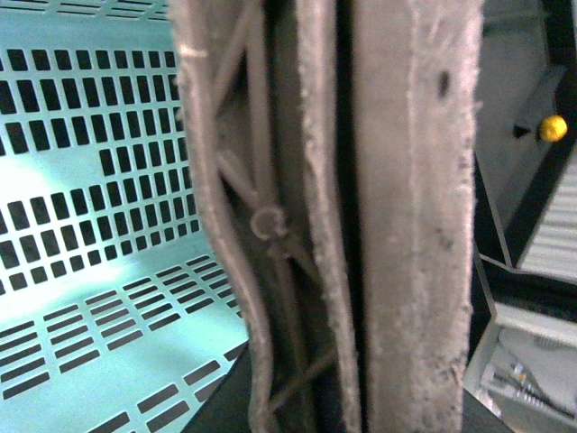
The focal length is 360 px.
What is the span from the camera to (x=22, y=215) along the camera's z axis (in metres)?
0.263

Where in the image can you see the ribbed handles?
(257, 226)

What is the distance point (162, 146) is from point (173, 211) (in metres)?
0.060

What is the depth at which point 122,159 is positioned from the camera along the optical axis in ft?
0.964

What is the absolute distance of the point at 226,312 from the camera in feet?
0.933

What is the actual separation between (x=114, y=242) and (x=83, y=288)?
46 millimetres

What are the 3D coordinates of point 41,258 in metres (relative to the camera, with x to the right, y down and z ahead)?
(-0.191, 0.029, 0.275)

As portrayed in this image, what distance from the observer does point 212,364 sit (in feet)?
0.779

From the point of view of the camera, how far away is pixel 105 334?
266 millimetres

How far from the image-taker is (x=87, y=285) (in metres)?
0.303

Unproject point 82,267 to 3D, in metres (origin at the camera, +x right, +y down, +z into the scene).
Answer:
(-0.170, 0.038, 0.295)

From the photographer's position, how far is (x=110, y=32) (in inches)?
10.28

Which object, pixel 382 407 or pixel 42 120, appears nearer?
pixel 382 407

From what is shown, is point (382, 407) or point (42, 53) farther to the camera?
point (42, 53)

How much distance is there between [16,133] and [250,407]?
27.9 cm

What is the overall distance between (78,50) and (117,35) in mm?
30

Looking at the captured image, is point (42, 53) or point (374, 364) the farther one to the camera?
point (42, 53)

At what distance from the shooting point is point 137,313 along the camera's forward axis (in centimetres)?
28.6
